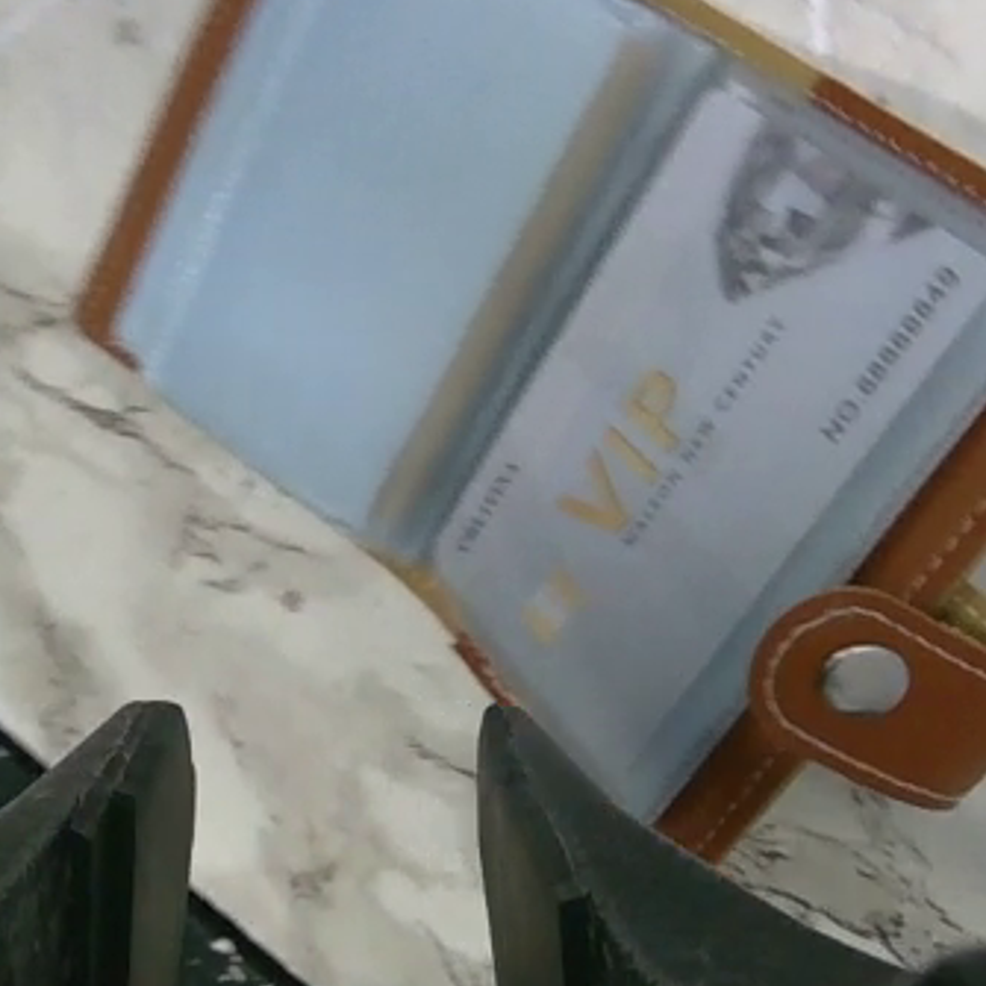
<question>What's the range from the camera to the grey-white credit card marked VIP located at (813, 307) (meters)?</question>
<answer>roughly 0.167 meters</answer>
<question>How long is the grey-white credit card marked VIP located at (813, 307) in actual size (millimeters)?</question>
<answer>roughly 92 millimeters</answer>
